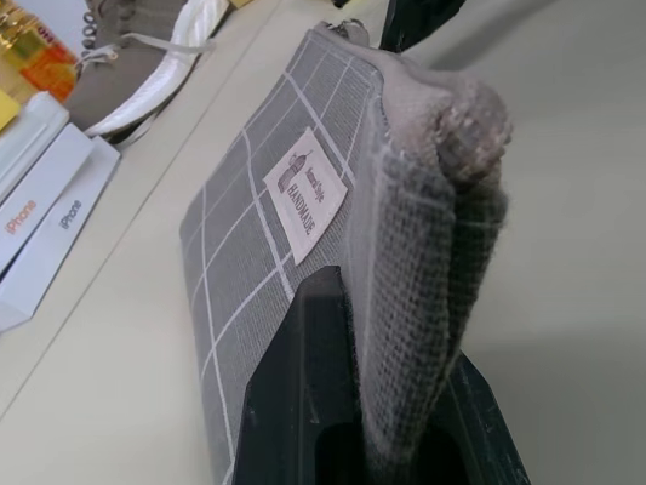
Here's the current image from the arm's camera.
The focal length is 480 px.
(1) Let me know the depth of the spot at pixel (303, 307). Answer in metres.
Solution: About 0.073 m.
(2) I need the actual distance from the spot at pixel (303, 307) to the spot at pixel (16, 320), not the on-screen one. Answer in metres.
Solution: About 0.313 m.
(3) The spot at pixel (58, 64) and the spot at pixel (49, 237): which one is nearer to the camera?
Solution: The spot at pixel (49, 237).
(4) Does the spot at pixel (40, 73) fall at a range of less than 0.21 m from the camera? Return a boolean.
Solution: False
